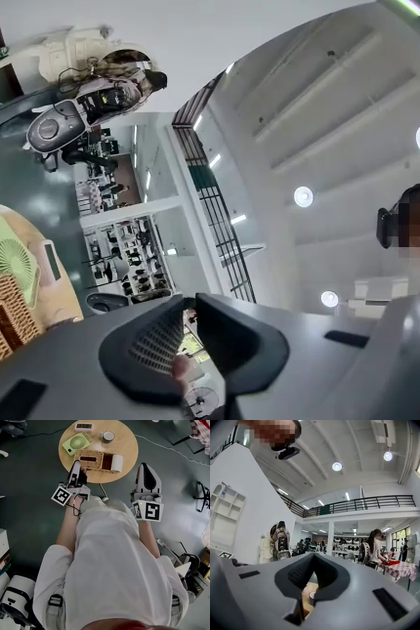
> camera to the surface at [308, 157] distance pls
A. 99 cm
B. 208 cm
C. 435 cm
C
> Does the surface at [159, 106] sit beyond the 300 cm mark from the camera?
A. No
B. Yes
A
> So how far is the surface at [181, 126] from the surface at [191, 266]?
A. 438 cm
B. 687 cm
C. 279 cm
A
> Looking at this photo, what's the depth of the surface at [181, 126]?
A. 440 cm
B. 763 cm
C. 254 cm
A
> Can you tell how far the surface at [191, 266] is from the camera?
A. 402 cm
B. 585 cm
A
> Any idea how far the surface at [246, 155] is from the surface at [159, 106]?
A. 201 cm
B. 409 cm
B
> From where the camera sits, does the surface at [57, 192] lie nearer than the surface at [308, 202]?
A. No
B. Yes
B
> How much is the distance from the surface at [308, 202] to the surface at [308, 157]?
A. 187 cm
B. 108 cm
A
